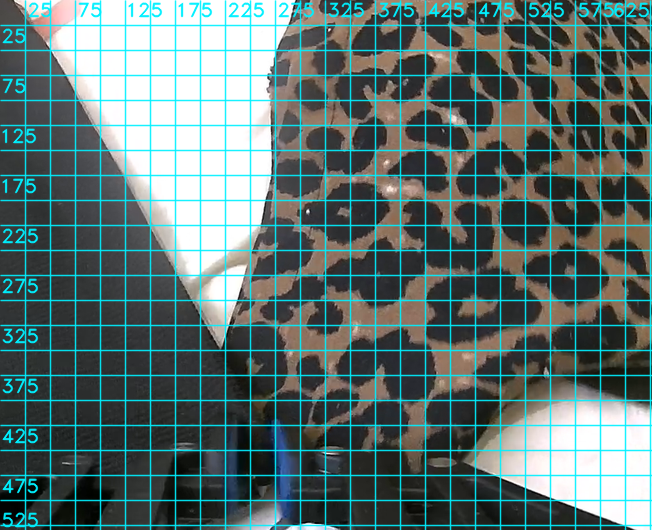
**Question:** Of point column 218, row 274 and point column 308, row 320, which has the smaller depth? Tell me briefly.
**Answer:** Should be point column 308, row 320.

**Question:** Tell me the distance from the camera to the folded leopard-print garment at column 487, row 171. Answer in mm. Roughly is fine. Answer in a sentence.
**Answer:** The depth is 167 mm.

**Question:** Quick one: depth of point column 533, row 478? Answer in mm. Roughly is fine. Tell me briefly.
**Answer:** Estimated at 167 mm.

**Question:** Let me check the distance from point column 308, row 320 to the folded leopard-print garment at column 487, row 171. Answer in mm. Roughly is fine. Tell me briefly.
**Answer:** 83 mm or so.

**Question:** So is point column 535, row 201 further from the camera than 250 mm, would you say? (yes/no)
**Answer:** No

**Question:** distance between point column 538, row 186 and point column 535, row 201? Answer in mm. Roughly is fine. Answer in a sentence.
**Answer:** It's about 6 mm.

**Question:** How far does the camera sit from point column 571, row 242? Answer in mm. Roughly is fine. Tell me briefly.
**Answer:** Approximately 163 mm.

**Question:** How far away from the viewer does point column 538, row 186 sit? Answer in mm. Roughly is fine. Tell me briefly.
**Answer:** 165 mm from the camera.

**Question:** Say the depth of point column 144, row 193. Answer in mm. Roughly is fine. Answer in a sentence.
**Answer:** Point column 144, row 193 sits about 238 mm away.

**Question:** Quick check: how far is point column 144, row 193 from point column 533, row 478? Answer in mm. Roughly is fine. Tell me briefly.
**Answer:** Around 218 mm, point to point.

